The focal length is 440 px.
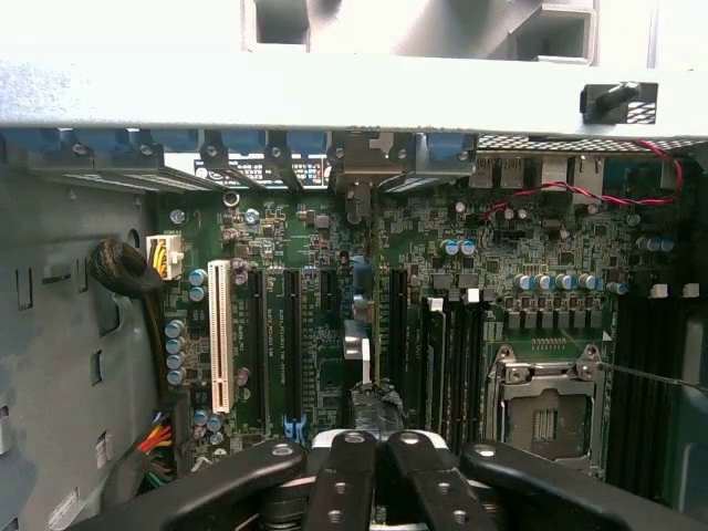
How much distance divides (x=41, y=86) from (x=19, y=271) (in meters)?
0.080

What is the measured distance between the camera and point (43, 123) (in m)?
0.101

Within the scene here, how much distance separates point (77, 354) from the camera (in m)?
0.184

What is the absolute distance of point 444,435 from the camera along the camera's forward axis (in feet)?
0.889

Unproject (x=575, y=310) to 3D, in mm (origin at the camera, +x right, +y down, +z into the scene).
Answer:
(140, 25, 271)

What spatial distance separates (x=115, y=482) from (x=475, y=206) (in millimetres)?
237

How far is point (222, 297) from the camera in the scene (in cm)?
24.6

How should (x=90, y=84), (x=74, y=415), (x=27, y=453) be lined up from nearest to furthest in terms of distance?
(x=90, y=84) → (x=27, y=453) → (x=74, y=415)

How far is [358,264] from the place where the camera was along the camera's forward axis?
23.2 centimetres

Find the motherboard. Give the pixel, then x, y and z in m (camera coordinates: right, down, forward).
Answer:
(309, 254), at (-0.026, -0.010, 0.260)

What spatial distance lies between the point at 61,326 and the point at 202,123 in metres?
0.122

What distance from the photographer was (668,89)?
0.352ft

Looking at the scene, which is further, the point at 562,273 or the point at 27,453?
the point at 562,273

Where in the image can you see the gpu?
(356,337)

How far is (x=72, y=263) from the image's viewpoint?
0.592ft

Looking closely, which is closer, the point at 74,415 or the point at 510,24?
the point at 74,415

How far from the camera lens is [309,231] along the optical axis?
25.9 centimetres

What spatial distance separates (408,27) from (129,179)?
186 millimetres

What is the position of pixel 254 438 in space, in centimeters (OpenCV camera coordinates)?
(-6.1, 10.4, 26.9)
